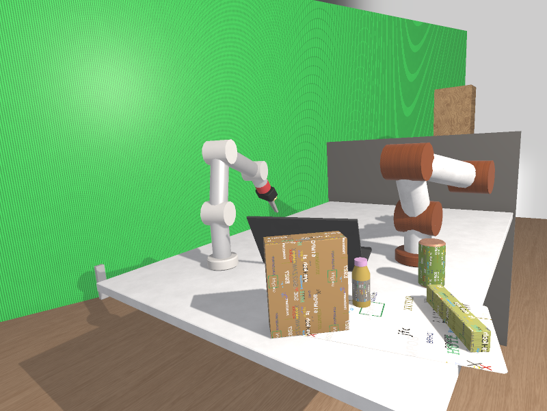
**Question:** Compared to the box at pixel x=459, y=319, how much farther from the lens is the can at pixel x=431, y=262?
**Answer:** 21.6 cm

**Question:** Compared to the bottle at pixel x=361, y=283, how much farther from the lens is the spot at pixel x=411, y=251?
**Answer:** 26.9 cm

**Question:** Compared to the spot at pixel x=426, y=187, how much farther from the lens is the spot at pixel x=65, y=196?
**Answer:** 151.5 cm

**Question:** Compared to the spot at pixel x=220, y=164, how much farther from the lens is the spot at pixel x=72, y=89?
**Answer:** 134.4 cm

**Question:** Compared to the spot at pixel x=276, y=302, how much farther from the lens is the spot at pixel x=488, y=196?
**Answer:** 101.5 cm

